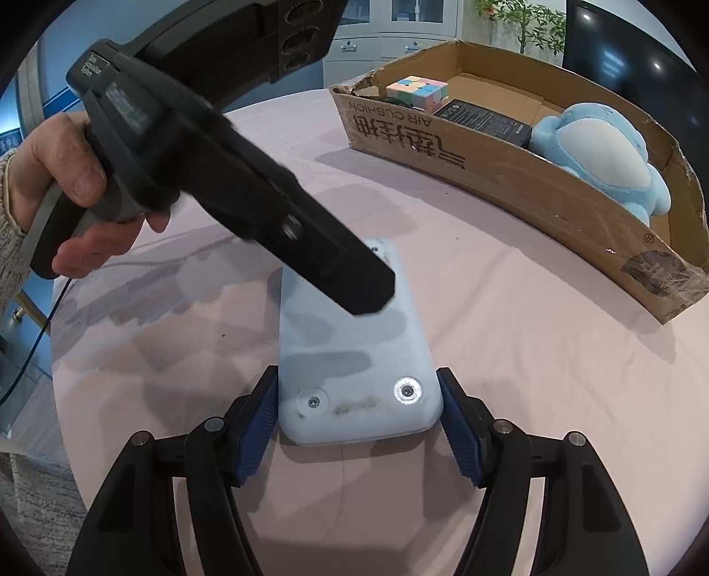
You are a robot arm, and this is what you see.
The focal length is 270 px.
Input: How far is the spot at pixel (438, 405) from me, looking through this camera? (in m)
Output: 0.087 m
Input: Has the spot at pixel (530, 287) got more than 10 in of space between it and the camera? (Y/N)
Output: N
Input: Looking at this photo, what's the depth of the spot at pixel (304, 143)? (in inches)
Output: 12.0 in
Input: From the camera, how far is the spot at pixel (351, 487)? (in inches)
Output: 3.5 in
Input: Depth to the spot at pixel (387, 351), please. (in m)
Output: 0.099 m
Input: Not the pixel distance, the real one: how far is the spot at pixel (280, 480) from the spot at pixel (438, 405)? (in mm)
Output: 69 mm
